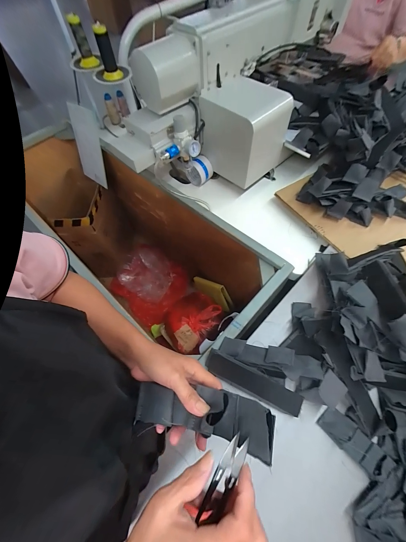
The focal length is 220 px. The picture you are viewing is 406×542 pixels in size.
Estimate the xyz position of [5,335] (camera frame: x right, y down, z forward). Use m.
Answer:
(-0.147, 0.048, 0.165)

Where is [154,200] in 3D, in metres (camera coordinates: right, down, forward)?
(-0.224, -0.326, 1.032)

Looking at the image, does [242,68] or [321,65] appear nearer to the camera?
[242,68]

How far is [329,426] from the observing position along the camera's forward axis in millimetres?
418

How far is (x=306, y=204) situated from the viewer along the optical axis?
27.68 inches

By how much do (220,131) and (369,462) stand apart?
0.868 meters

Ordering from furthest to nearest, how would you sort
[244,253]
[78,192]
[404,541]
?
[78,192] > [244,253] > [404,541]

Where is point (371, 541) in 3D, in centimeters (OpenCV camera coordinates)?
(24.9, 39.9, 32.9)

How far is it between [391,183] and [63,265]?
93.3 cm

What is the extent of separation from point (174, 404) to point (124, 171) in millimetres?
1073

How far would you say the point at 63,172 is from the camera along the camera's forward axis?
55.44 inches

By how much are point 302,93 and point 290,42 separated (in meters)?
0.205

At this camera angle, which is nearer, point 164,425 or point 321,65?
point 164,425

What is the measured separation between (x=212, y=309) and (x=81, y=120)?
1097 millimetres

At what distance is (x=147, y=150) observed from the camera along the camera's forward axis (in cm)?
70.1

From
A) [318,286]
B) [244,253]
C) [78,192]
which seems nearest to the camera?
[318,286]

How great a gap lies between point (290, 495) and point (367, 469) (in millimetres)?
140

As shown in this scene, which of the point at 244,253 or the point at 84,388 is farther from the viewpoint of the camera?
the point at 244,253

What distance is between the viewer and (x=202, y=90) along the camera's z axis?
2.313 feet

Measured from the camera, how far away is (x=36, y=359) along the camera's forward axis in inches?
6.94

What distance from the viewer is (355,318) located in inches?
16.84

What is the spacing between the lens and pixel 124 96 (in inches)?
43.13

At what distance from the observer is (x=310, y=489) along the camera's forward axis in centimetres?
39.0
